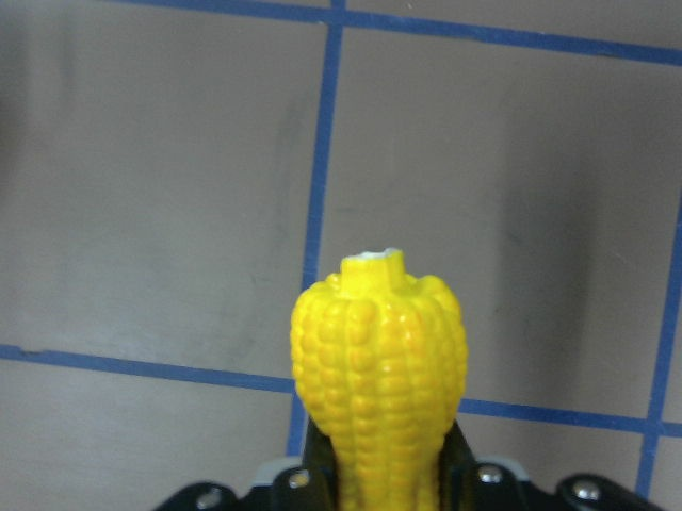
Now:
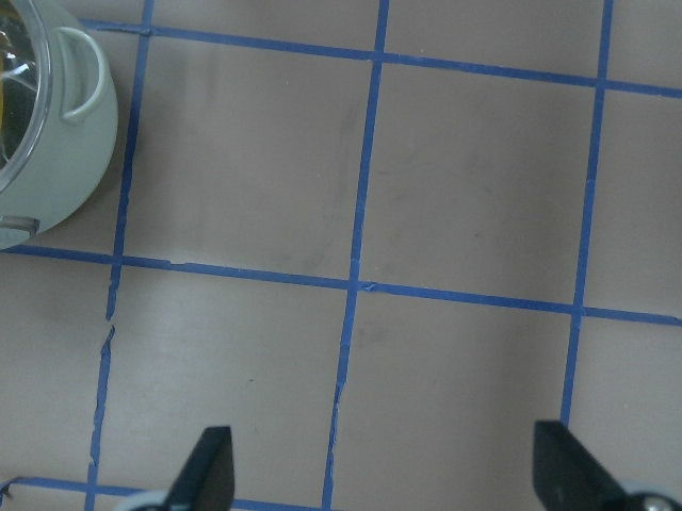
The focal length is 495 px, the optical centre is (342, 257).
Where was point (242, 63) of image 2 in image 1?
[117, 33]
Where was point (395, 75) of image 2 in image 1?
[365, 47]
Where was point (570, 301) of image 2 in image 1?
[642, 414]
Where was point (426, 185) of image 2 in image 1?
[416, 231]
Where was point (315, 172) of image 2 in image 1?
[238, 211]
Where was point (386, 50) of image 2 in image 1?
[350, 6]
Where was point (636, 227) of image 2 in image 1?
out of view
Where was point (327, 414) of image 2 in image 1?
out of view
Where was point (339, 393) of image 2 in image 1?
out of view
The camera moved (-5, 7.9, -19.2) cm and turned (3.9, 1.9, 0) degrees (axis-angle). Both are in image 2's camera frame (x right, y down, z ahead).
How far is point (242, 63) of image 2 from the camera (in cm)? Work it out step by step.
Match in image 1: (117, 33)
Lens distortion: small
With the camera's turn undone = (117, 33) rotated by (-3.9, -1.9, 0) degrees = (104, 69)
Shift in x = 104 - 242 = -138 px
Pixels from centre = 104 - 342 = -238 px
Depth = (focal length × move right - pixels from centre × move ahead) / shift = (495 × (-5) - (-238) × (-19.2)) / (-138) = (-2475 - 4569.6) / (-138) = -7044.6 / (-138) = 51.0 cm
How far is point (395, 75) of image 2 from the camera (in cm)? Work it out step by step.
Match in image 1: (365, 47)
Lens distortion: small
With the camera's turn undone = (365, 47) rotated by (-3.9, -1.9, 0) degrees = (348, 86)
Shift in x = 348 - 395 = -47 px
Pixels from centre = 348 - 342 = 6 px
Depth = (focal length × move right - pixels from centre × move ahead) / shift = (495 × (-5) - 6 × (-19.2)) / (-47) = (-2475 - (-115.2)) / (-47) = -2359.8 / (-47) = 50.2 cm
